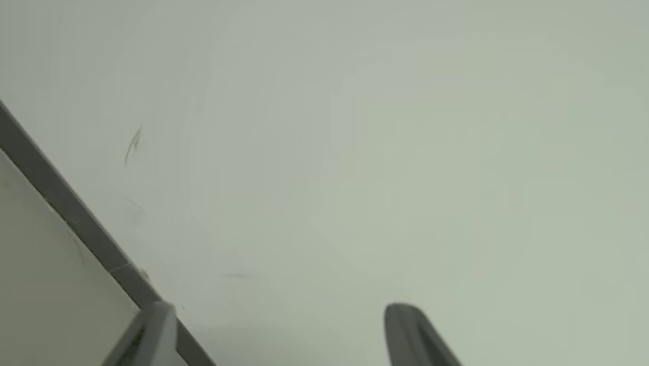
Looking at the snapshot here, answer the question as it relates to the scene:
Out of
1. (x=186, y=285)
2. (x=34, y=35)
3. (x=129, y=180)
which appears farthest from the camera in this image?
(x=186, y=285)

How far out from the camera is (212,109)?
2.521ft

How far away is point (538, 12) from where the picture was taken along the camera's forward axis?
0.722 metres

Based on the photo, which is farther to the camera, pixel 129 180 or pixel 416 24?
pixel 129 180

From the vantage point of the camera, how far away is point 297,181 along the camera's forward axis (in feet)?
2.678

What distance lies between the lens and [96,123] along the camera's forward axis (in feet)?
2.536

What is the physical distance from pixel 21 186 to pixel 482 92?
686 mm

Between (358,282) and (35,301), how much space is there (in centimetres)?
50.5

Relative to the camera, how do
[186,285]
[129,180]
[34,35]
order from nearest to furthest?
[34,35] → [129,180] → [186,285]

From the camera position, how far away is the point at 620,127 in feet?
2.537

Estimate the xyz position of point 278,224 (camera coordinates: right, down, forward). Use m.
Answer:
(-0.074, 0.066, 0.847)

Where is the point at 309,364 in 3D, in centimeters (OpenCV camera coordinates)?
(-2.7, 34.7, 97.3)

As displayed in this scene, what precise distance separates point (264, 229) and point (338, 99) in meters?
0.236

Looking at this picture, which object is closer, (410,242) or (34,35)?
(34,35)

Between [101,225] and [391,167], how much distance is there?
47.3 cm

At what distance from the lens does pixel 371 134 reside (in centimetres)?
78.6

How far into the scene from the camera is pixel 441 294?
0.897 m

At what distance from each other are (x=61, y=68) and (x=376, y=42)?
0.430 m

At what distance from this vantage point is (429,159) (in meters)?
0.799

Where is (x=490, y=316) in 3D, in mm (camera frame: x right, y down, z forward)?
(290, 233, 914)

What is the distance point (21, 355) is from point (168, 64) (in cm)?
43.7

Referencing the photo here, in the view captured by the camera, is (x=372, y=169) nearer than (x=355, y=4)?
No

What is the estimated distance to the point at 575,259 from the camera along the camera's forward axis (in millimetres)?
859
